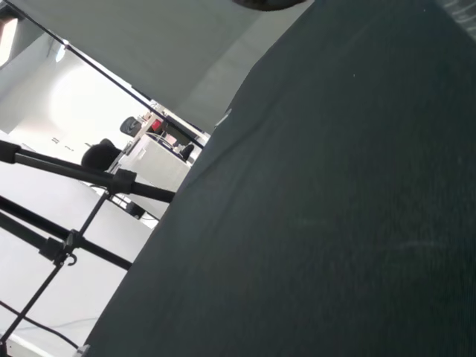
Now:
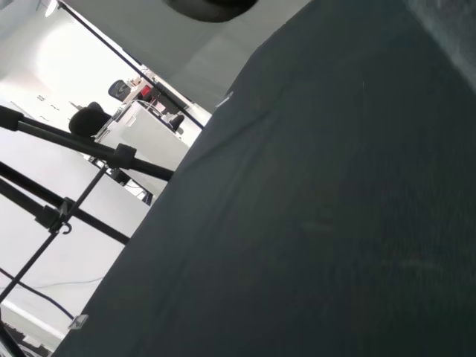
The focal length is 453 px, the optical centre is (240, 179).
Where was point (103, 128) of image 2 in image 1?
[114, 162]
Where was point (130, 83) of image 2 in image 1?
[141, 119]
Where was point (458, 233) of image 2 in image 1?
[460, 203]
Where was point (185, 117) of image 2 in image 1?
[195, 147]
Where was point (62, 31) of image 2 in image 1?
[74, 75]
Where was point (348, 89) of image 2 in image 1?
[340, 82]
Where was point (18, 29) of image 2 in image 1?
[30, 75]
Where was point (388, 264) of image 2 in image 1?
[385, 248]
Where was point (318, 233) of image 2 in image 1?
[312, 227]
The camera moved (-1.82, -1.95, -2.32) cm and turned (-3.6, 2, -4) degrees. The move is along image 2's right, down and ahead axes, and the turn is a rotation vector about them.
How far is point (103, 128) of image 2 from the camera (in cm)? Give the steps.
Match in image 1: (114, 162)
Lens distortion: small
Corrected for the turn = (114, 162) rotated by (3.6, -2, 4) degrees = (99, 124)
Shift in x = 99 − 103 = -4 px, too small to triangulate
Estimated depth ≈ 277.3 cm
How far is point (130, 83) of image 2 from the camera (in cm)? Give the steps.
Match in image 1: (141, 119)
Lens distortion: small
Corrected for the turn = (141, 119) rotated by (3.6, -2, 4) degrees = (129, 82)
Shift in x = 129 − 130 = -1 px, too small to triangulate
Estimated depth ≈ 727.8 cm
